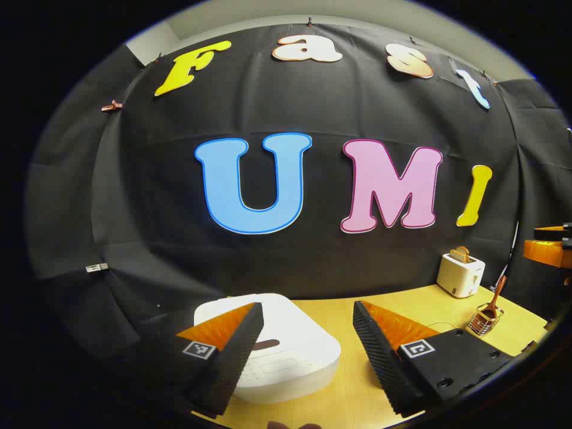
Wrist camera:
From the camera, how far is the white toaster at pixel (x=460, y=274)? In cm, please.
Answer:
44.0 cm
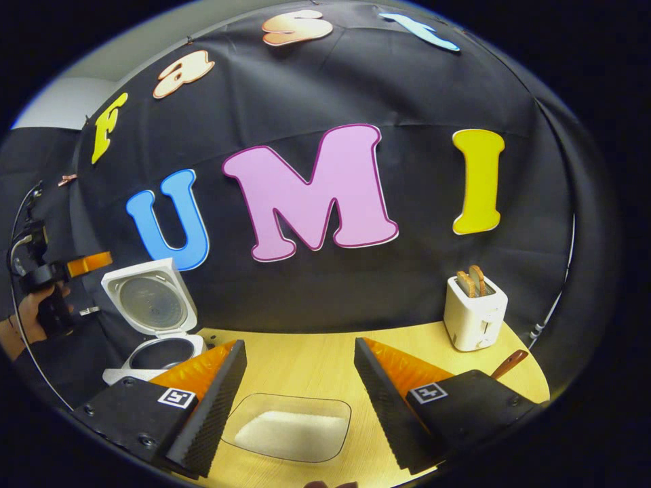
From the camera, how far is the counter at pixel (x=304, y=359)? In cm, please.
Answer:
54.0 cm
